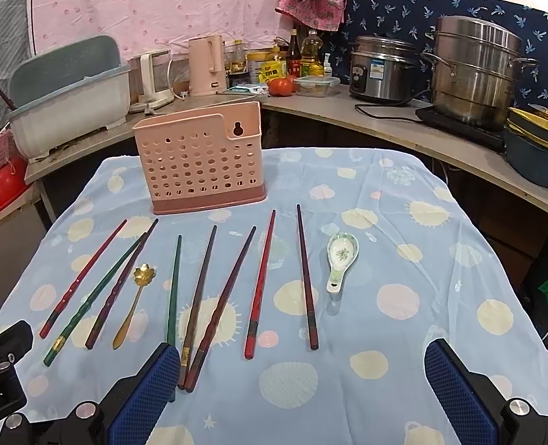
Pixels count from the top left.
Tell me how far into the scene the white spoon located at x=340, y=258 sits, measured from the camera. 35.1 cm
Tell me how far into the scene the spot at pixel x=262, y=341 sits, measured from the camera. 26.4 cm
Tell me how far into the scene the spot at pixel x=330, y=196 sits, measured from the camera. 47.4 cm
Tell me how far into the scene the white tub located at x=68, y=105 sits, measured from the camera. 67.3 cm
Tell me how far into the scene the pink kettle located at x=207, y=66 sits, measured from the camera. 104.0 cm
